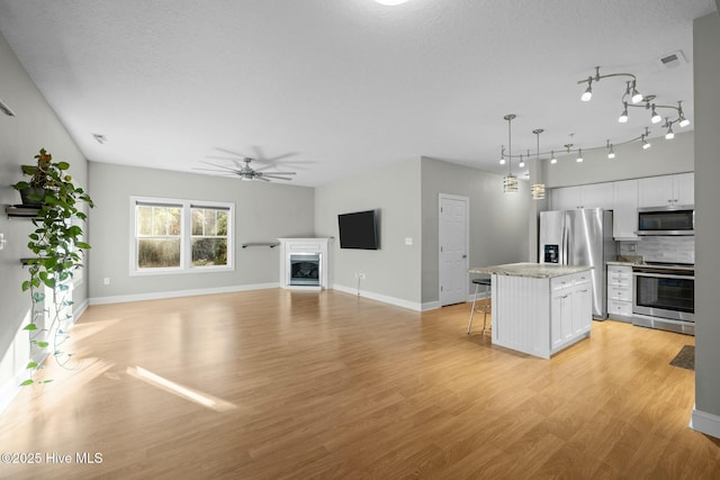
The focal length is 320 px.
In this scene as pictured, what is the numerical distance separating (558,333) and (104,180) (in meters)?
7.69

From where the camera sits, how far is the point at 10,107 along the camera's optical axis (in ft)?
7.89

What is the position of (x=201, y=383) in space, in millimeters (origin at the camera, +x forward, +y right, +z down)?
(2734, -1362, 1241)

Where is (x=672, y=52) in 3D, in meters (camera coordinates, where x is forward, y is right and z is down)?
(2.41, 2.37, -1.43)

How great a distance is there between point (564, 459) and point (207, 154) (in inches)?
228

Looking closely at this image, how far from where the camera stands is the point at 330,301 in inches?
245

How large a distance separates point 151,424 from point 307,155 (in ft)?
14.0

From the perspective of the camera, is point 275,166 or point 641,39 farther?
point 275,166

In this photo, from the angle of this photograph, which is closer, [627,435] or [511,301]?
[627,435]

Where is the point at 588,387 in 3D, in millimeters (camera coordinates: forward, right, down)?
(2672, 1927, 1241)

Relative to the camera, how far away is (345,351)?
11.6 feet

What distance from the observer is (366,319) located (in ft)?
15.9

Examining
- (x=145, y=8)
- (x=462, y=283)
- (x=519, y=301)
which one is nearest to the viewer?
(x=145, y=8)

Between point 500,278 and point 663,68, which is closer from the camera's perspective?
point 663,68

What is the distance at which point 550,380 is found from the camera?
2801 mm

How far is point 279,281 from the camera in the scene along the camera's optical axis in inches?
316

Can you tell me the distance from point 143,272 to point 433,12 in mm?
6794

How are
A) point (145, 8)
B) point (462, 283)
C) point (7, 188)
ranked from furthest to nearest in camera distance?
1. point (462, 283)
2. point (7, 188)
3. point (145, 8)

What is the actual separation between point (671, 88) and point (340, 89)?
311 centimetres

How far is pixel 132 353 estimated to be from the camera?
3430 millimetres

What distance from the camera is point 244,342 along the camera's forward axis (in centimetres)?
383

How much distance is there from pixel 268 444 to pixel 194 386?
1137 millimetres

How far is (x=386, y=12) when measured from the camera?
2006 millimetres
